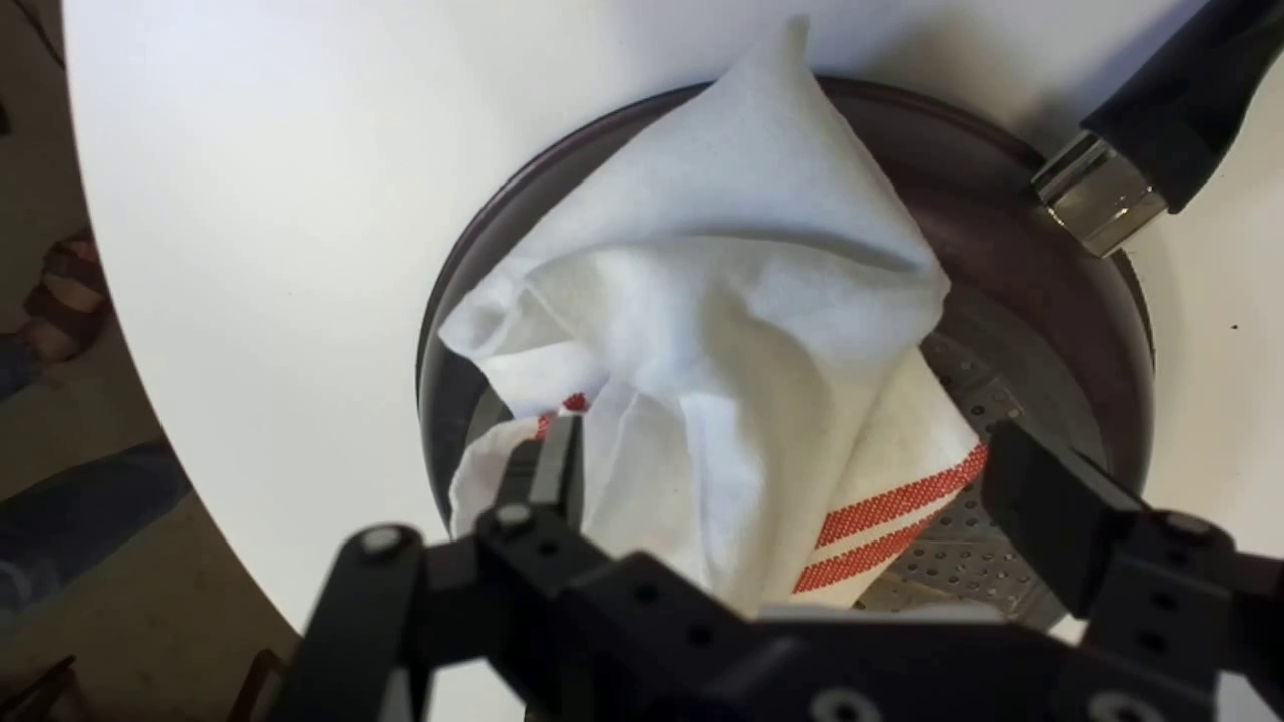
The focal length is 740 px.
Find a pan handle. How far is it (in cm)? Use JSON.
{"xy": [1135, 168], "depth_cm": 22.0}
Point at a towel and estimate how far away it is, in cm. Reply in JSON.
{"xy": [706, 309], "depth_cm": 18.9}
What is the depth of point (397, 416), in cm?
35.1
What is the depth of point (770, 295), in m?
0.19
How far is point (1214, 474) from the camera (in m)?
0.32
